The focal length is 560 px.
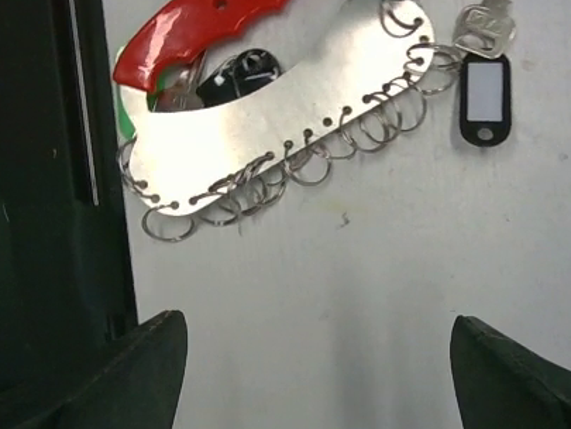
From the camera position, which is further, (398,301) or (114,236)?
(114,236)

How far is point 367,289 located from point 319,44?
0.377ft

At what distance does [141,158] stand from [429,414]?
180 mm

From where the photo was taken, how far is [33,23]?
0.287m

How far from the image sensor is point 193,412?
0.907 ft

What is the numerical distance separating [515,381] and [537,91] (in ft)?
0.608

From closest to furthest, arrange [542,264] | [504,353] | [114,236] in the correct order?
[504,353]
[542,264]
[114,236]

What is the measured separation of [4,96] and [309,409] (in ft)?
0.708

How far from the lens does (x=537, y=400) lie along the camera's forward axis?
0.084 meters

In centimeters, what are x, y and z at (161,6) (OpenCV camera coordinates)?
(-5.8, -9.8, 27.4)

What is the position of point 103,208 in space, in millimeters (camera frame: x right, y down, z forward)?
(-91, -3, 286)

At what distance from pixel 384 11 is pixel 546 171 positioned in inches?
4.01

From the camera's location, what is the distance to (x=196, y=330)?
27.5 centimetres

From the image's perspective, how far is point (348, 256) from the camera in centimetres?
26.0

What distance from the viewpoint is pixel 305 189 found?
26.3 cm

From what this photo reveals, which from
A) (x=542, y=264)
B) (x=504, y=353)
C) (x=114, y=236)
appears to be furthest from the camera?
(x=114, y=236)

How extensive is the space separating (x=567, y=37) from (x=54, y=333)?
0.928 ft

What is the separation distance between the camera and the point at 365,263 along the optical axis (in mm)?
258

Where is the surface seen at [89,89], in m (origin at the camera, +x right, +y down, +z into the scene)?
(-0.096, -0.061, 0.285)

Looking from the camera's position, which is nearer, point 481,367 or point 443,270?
point 481,367

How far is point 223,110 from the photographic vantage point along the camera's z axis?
10.21 inches

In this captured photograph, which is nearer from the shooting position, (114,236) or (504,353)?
(504,353)

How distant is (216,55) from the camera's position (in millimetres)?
269
